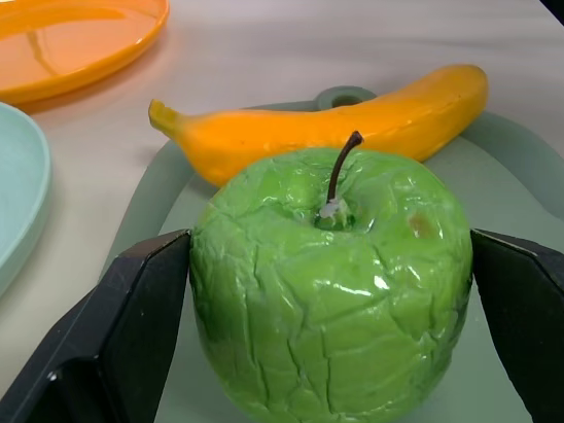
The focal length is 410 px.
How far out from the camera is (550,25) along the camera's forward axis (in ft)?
0.989

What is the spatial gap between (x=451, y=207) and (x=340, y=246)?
0.097 feet

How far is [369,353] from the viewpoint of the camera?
0.241 ft

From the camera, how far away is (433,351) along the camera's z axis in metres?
0.080

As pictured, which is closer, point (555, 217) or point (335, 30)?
point (555, 217)

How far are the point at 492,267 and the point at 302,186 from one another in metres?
0.046

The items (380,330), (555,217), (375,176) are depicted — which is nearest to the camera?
(380,330)

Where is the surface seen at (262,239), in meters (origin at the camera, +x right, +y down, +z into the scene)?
(-0.004, 0.006, 0.081)

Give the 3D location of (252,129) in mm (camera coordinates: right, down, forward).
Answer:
(-12, -32, 163)

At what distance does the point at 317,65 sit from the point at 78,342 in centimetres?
24.2

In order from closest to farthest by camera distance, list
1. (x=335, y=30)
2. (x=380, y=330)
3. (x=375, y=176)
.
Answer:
(x=380, y=330)
(x=375, y=176)
(x=335, y=30)

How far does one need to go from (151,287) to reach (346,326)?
0.037 metres

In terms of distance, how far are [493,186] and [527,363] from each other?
0.120 m

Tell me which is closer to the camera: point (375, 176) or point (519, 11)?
point (375, 176)

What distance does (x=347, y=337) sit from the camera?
0.235 feet

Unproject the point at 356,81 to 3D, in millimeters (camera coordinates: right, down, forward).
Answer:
(45, -79, 249)

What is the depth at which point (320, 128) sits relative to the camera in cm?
16.3

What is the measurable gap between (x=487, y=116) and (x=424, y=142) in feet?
0.218

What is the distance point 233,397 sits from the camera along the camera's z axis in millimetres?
91

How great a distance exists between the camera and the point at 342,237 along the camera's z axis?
0.080 m

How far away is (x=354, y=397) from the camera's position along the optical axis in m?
0.078

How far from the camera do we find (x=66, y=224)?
7.01 inches

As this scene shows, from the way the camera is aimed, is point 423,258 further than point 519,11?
No
